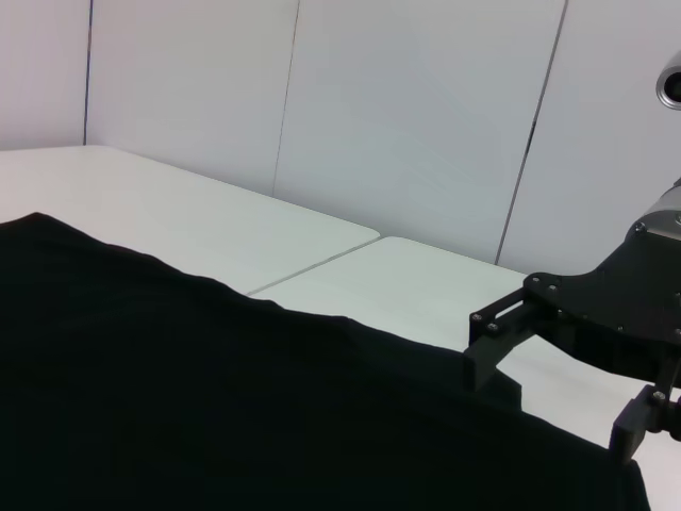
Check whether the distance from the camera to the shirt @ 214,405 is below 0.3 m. Nope.
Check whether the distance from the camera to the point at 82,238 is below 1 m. Yep.
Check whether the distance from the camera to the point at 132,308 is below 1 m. Yep.
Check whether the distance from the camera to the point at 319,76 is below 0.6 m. Nope.
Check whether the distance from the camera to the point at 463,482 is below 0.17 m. Nope.
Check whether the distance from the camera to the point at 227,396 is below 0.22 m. Nope.
